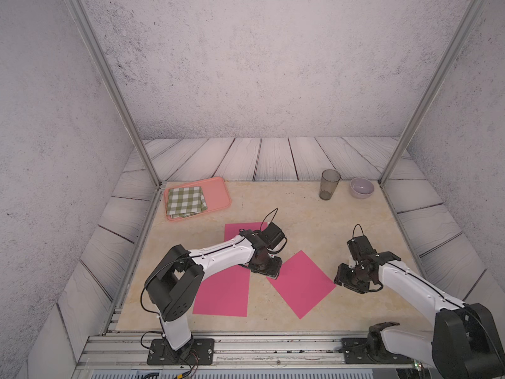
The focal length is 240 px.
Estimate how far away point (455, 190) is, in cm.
81.8
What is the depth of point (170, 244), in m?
1.01
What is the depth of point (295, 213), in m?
1.12
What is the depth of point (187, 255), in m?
0.50
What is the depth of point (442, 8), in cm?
73.5
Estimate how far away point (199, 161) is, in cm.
118.7
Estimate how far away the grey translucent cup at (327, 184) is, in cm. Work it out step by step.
Physical span ≈ 14.8 cm
Opposite edges: (321, 198), (333, 169)
Apparent span = √((333 − 321)² + (198 − 169)²) = 31 px
Distance from the camera = focal length × physical span ÷ apparent span = 240 × 14.8 ÷ 31 = 114.6 cm
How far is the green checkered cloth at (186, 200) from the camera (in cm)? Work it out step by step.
Physical span ≈ 17.3 cm
Opposite edges: (168, 204), (204, 197)
Apparent span = √((204 − 168)² + (204 − 197)²) = 37 px
Distance from the camera = focal length × physical span ÷ apparent span = 240 × 17.3 ÷ 37 = 112.2 cm
